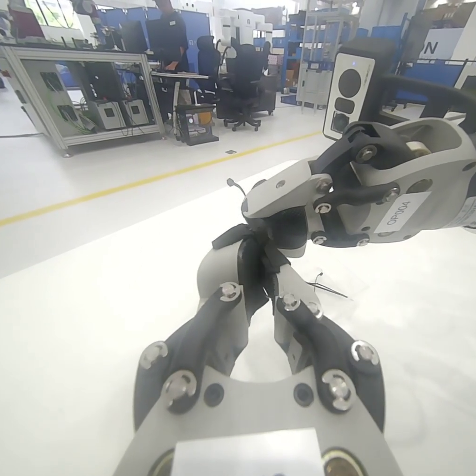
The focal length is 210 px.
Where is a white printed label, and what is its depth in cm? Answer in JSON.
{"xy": [246, 462], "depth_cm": 4.8}
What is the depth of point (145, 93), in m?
2.677
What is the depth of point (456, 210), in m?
0.120
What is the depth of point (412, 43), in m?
4.345
